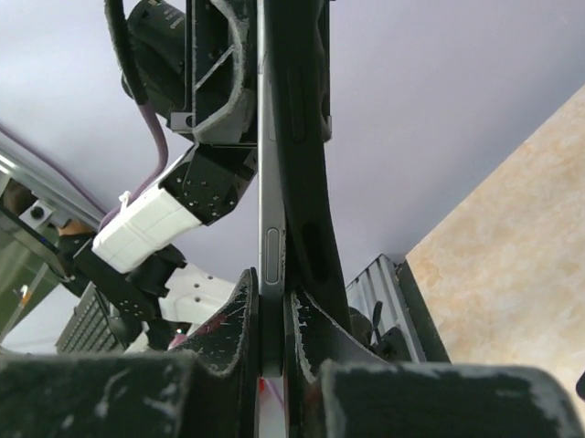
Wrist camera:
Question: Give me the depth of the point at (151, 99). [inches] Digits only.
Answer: 11.5

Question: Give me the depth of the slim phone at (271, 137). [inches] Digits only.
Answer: 4.1

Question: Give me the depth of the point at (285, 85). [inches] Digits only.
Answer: 3.9

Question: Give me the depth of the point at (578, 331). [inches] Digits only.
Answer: 14.7

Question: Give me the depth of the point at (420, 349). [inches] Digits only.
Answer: 21.2

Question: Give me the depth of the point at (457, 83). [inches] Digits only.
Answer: 25.6

